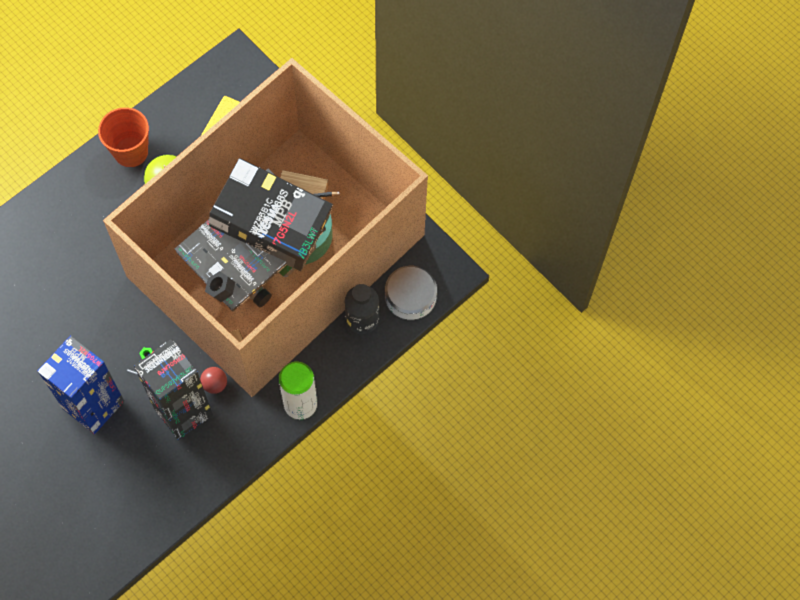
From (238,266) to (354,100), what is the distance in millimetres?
1192

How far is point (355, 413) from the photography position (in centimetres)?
309.1

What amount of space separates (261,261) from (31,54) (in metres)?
1.410

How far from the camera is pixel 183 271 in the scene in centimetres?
242.3

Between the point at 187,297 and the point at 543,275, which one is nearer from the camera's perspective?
the point at 187,297

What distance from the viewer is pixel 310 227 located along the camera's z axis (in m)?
2.234

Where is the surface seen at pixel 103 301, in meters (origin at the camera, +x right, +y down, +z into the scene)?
(-0.488, 0.002, 2.405)

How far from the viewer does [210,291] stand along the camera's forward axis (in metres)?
2.226

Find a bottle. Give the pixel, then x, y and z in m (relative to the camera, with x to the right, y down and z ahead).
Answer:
(362, 309), at (-0.059, 0.015, 2.308)

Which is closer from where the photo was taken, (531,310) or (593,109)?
(593,109)

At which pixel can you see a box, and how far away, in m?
[174,389], 2.132 m

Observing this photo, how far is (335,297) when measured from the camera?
2319 mm

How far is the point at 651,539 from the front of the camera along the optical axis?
117.98 inches

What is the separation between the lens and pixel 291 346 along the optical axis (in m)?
2.320

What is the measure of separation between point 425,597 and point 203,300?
0.891 meters

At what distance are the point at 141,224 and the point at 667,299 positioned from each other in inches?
52.67

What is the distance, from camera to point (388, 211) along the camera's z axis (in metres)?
2.229

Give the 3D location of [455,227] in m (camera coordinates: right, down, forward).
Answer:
(0.124, -0.162, 3.257)

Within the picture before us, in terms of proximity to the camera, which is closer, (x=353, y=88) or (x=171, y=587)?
(x=171, y=587)
